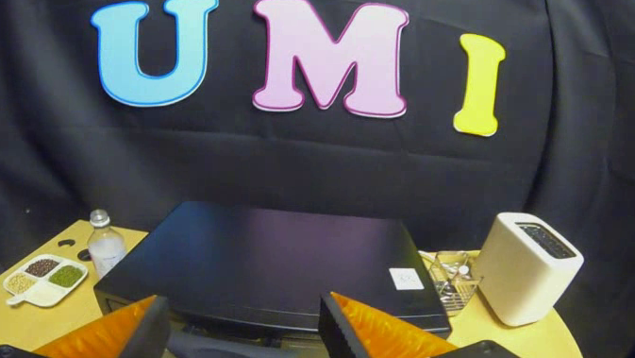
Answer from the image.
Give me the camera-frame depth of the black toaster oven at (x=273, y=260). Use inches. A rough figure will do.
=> 12 in
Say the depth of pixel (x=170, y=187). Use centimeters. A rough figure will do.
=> 71 cm
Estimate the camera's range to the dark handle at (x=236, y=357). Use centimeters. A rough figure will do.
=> 20 cm
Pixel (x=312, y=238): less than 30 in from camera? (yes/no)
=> Yes
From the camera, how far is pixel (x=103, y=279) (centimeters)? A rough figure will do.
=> 22 cm
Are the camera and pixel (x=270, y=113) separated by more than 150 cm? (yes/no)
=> No
